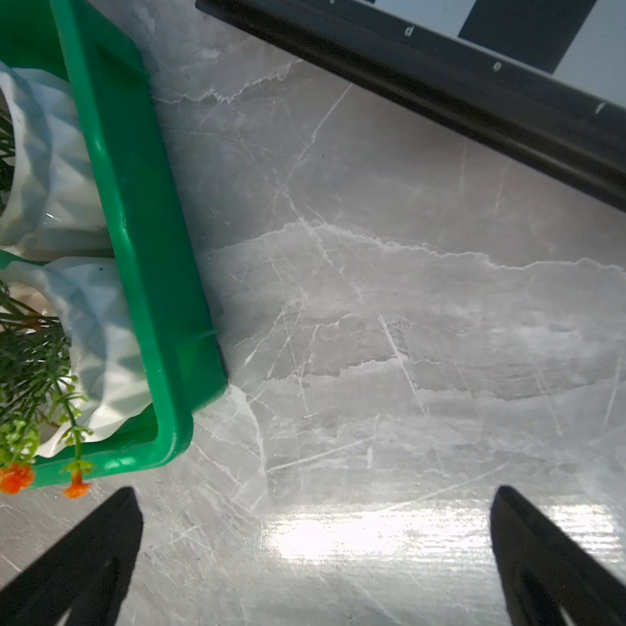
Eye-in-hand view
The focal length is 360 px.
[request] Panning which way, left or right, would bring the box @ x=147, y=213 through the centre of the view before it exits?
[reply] left
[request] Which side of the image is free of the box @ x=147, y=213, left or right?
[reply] right
